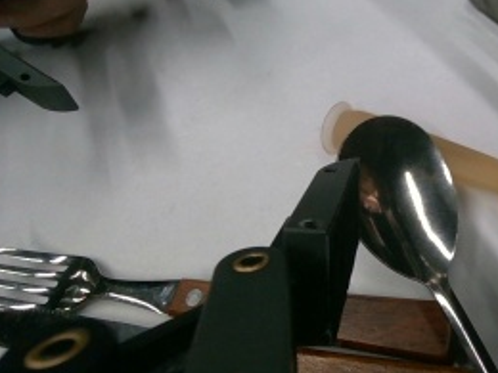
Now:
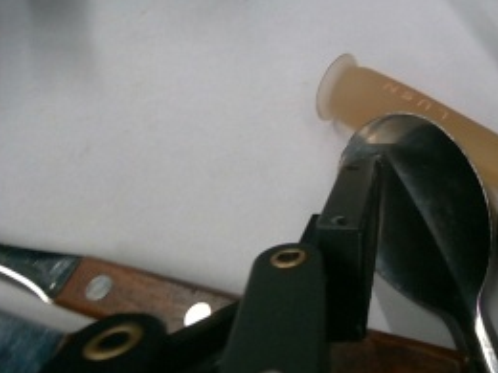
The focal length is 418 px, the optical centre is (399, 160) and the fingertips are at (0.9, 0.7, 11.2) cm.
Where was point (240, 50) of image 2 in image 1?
[268, 113]
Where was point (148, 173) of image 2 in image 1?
[216, 216]
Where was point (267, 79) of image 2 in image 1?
[289, 131]
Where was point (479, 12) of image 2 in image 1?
[446, 43]
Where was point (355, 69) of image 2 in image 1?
[350, 112]
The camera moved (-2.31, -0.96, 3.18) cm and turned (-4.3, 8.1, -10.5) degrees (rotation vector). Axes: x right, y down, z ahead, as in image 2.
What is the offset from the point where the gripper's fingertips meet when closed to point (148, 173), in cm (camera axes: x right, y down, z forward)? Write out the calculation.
Match in image 1: (216, 216)
Lens distortion: small
Corrected for the turn = (216, 216) rotated by (4.3, -8.1, 10.5) degrees = (137, 145)
Shift in y = 145 - 173 = -28 px
Pixels from centre = 145 - 160 = -15 px
Depth = (focal length * move down - pixels from centre * move ahead) / shift = (418 * (-0.96) - (-15) * 3.18) / (-28) = (-401.28 - (-47.7)) / (-28) = -353.58 / (-28) = 12.6 cm
Right of the camera = (x - centre x) * depth / focal length = (148 - 399) * 12.6 / 418 = -7.6 cm
Down from the camera = (y - centre y) * depth / focal length = (173 - 160) * 12.6 / 418 = 0.4 cm
Offset = (right, down, depth) - fingertips = (-7.6, 0.4, 12.6) - (0.9, 0.7, 11.2) = (-8.5, -0.3, 1.4) cm
Is that point where the fingertips would close? no
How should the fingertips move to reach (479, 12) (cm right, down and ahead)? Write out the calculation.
Match in image 1: (446, 43)
Lens distortion: small
Corrected for the turn = (446, 43) rotated by (4.3, -8.1, 10.5) degrees = (411, 15)
Shift in x = 411 - 479 = -68 px
Pixels from centre = 411 - 399 = 12 px
Depth = (focal length * move right - pixels from centre * move ahead) / shift = (418 * (-2.31) - 12 * 3.18) / (-68) = (-965.58 - 38.16) / (-68) = -1003.74 / (-68) = 14.8 cm
Right of the camera = (x - centre x) * depth / focal length = (479 - 399) * 14.8 / 418 = 2.8 cm
Down from the camera = (y - centre y) * depth / focal length = (12 - 160) * 14.8 / 418 = -5.2 cm
Offset = (right, down, depth) - fingertips = (2.8, -5.2, 14.8) - (0.9, 0.7, 11.2) = (1.9, -5.9, 3.6) cm
Is that point where the fingertips would close? no
